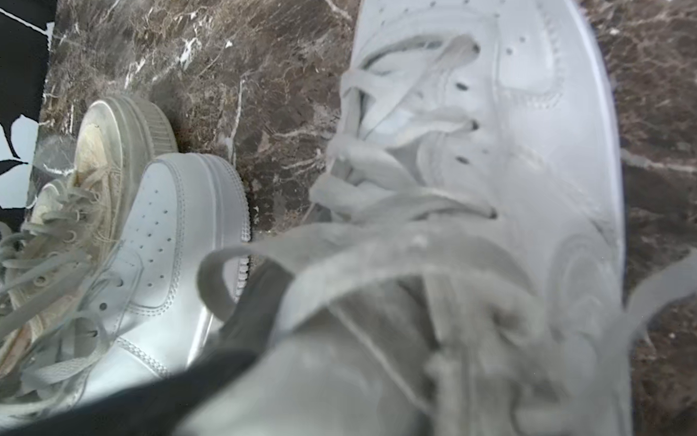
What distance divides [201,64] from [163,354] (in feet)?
0.756

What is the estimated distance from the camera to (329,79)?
23.1cm

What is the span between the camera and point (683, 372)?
0.109 meters

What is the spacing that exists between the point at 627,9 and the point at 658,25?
0.014 meters

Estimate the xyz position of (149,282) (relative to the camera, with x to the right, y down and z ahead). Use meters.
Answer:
(-0.111, 0.034, 0.214)

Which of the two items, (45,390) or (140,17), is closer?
(45,390)

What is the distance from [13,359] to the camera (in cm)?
20.8

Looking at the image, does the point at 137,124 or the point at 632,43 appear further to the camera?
the point at 137,124

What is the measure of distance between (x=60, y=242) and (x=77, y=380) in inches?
4.94

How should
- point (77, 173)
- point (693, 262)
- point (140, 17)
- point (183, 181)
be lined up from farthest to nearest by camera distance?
point (140, 17), point (77, 173), point (183, 181), point (693, 262)

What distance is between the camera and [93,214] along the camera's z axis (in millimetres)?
290

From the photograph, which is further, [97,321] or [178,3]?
[178,3]

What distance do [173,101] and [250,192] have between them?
0.150 meters

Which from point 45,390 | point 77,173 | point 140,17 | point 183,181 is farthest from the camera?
point 140,17

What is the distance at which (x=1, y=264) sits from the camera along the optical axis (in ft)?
0.867

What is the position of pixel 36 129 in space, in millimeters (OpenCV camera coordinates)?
(-500, -134, 633)

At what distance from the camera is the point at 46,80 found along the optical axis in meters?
0.592

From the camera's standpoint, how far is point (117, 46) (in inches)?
17.63

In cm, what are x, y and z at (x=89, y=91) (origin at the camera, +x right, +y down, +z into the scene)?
(-32.0, -14.8, 48.2)

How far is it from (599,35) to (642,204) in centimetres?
6.9

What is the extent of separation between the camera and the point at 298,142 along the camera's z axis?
9.50 inches

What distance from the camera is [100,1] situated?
50.1 centimetres

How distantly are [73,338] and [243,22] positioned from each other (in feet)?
0.768
